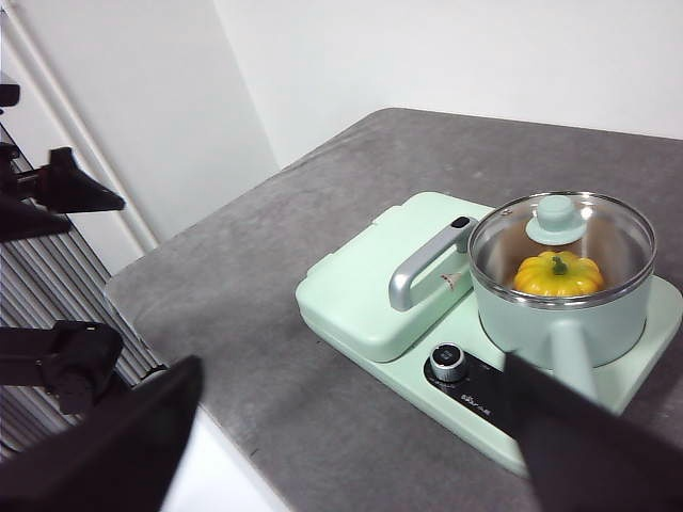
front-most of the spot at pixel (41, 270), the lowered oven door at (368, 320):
no lowered oven door in this image
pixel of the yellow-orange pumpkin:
(559, 275)
